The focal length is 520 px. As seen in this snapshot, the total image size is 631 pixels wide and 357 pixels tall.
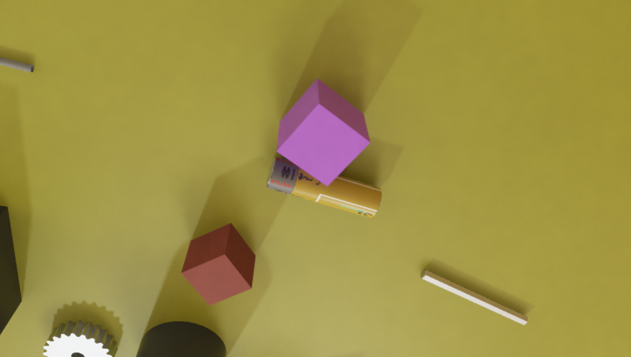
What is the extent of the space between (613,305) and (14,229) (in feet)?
1.03

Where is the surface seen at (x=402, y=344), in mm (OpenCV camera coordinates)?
(50, 95, 297)

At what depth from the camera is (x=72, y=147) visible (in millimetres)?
226

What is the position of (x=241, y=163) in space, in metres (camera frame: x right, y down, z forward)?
(-0.033, -0.007, 0.232)

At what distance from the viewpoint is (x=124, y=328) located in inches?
11.27

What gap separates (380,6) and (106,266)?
0.18m

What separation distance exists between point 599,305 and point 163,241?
0.23 m

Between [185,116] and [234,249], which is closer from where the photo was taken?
[185,116]

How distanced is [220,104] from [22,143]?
0.09m

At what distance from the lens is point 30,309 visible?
277 mm

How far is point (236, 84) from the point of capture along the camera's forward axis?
0.697ft

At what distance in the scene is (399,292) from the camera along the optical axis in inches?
10.86

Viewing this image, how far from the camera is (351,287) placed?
0.27m

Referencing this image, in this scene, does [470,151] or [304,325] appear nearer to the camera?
[470,151]

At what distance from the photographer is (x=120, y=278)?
10.51 inches

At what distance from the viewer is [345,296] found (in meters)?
0.28
